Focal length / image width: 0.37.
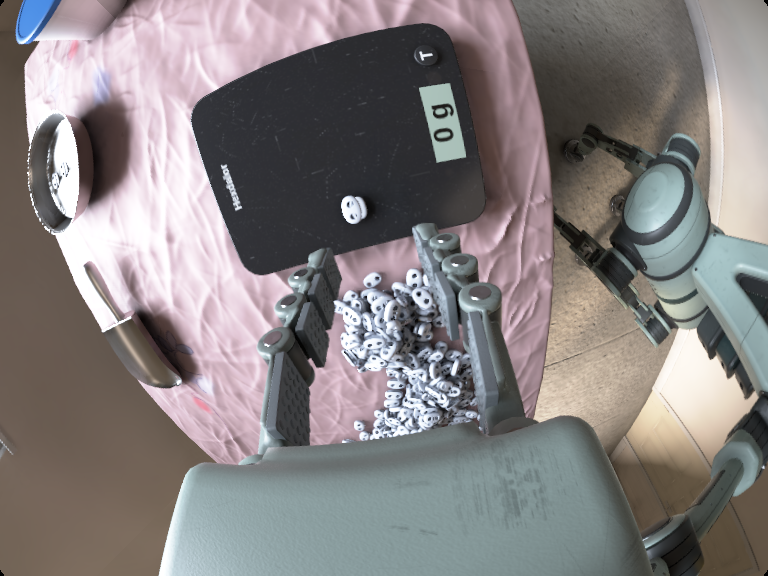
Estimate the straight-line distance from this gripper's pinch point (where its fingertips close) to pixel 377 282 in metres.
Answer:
0.116

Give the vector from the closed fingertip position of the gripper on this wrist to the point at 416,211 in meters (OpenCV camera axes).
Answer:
(0.030, -0.050, 0.071)

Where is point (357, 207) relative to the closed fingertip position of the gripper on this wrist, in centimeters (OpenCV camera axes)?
(-1.6, -5.1, 6.2)

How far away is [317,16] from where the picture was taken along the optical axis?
153mm

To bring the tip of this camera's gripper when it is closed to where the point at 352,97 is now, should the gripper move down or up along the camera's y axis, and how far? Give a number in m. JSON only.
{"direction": "up", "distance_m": 0.129}

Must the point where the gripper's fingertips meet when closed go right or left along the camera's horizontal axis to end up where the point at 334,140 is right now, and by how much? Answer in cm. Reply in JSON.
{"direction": "left", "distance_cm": 3.3}

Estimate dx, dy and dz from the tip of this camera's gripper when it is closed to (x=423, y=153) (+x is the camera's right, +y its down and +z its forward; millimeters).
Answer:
(34, -91, 49)

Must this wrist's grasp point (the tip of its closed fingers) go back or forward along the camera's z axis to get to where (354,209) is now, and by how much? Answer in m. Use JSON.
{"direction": "forward", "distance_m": 0.062}

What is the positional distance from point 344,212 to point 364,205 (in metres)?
0.016

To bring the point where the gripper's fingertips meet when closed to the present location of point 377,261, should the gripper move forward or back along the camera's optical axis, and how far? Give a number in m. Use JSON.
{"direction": "forward", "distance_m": 0.111}

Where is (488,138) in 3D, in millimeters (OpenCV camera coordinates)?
(88, -125, 207)

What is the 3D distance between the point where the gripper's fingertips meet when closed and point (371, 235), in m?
0.086

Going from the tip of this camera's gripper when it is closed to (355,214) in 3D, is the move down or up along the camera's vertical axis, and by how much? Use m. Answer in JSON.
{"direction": "up", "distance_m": 0.047}

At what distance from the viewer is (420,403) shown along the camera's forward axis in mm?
322

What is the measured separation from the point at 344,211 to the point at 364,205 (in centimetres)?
1.6

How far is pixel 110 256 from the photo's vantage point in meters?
0.240

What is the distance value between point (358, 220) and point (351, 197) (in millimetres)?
19

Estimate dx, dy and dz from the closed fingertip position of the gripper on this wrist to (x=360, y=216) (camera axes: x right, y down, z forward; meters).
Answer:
(-0.014, -0.045, 0.066)

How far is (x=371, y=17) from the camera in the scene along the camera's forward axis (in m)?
0.155

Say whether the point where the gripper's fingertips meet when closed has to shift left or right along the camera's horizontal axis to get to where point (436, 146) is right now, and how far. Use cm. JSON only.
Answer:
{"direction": "right", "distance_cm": 4.3}
